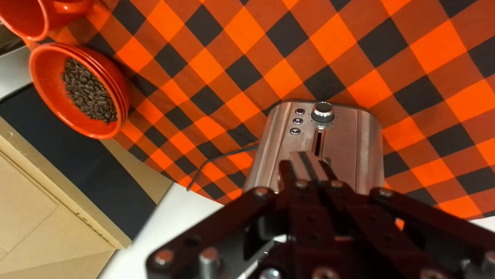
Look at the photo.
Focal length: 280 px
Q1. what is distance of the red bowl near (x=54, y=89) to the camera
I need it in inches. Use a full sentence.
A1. The red bowl near (x=54, y=89) appears at a camera distance of 19.1 in.

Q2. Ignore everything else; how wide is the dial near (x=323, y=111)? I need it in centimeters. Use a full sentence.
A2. The dial near (x=323, y=111) is approximately 2.6 cm in width.

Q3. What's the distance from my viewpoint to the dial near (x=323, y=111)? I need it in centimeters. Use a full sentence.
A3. From where the picture was taken, the dial near (x=323, y=111) is about 34.3 cm away.

